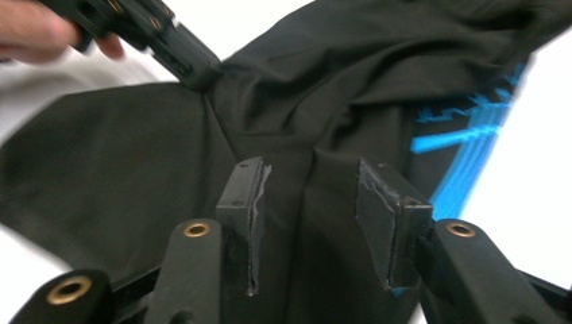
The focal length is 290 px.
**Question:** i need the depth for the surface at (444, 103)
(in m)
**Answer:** Around 0.196 m.

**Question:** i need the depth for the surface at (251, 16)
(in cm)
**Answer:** 27.0 cm.

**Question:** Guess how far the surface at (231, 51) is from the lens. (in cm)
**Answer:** Close to 24.4 cm.

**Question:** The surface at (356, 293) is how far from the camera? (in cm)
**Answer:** Estimated at 14.2 cm.

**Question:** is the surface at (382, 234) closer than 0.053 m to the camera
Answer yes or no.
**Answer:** no

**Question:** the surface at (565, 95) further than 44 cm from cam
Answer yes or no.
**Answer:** no

